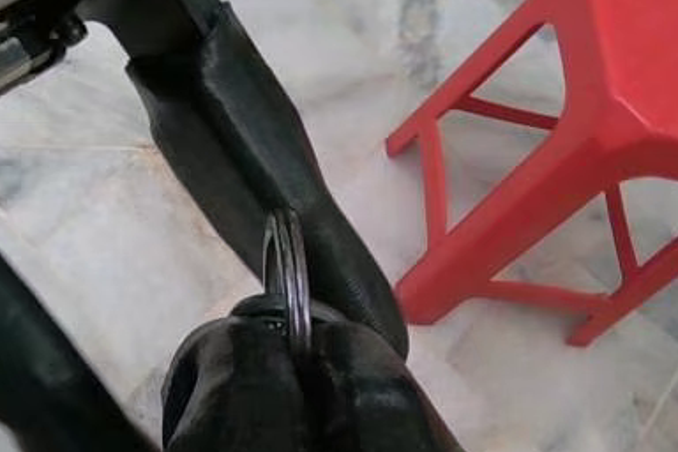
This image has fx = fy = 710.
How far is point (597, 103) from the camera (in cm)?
69.1
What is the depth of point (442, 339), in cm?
100.2
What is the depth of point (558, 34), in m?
0.768
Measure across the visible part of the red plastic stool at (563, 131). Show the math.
Actual size ≈ 38.0 cm
Endpoints: (492, 35), (673, 277)
Apparent size = √((673 - 492)² + (277 - 35)²) = 302 px
